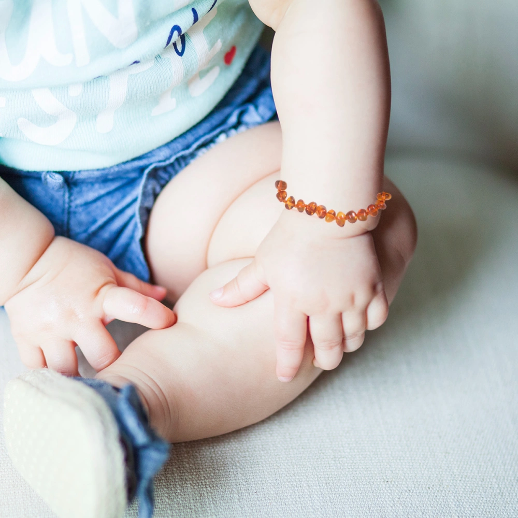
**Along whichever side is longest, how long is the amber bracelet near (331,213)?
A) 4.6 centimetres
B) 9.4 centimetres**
A

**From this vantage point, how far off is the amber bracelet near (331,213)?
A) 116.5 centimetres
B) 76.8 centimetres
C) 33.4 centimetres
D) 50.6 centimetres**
C

